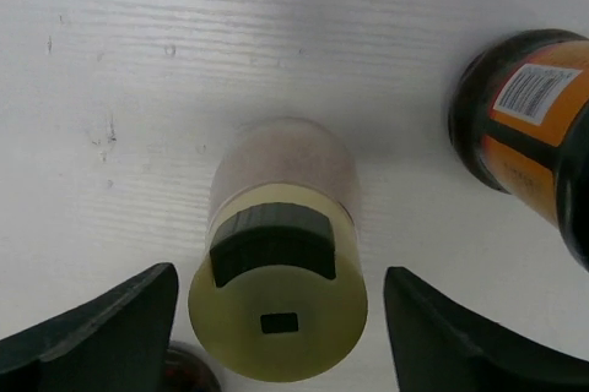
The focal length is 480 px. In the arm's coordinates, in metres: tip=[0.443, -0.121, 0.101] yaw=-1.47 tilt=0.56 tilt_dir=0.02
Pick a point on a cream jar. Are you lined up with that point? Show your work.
Cream jar: at (279, 328)
Going straight down, the gripper lands at: (280, 274)
Error right in the image ~ 0.000 m
Error up in the image ~ -0.003 m
Image right, in the arm's axes = (cos(yaw), sin(yaw)) = (cos(-1.47), sin(-1.47)) = (0.101, -0.995)
Image up, in the arm's axes = (-sin(yaw), cos(yaw)) = (0.995, 0.101)
Move = error right * image right + error up * image up = 0.000 * (0.101, -0.995) + (-0.003) * (0.995, 0.101) = (-0.003, 0.000) m
Goal = tip + move = (0.443, -0.121) + (-0.003, 0.000) = (0.440, -0.121) m
Distance to move = sqrt((-0.003)**2 + 0.000**2) = 0.003 m
Lined up (within 0.02 m)? 0.003 < 0.02, so yes
